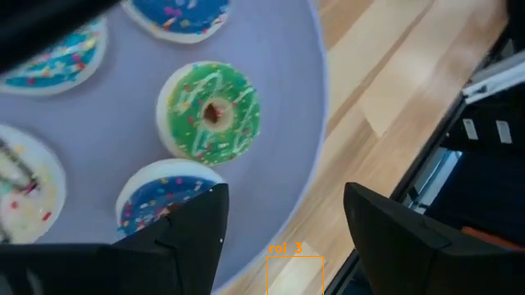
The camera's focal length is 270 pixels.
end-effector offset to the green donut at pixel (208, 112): Left 4 cm, up 3 cm, forward 2 cm.
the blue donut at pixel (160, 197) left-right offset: Left 5 cm.
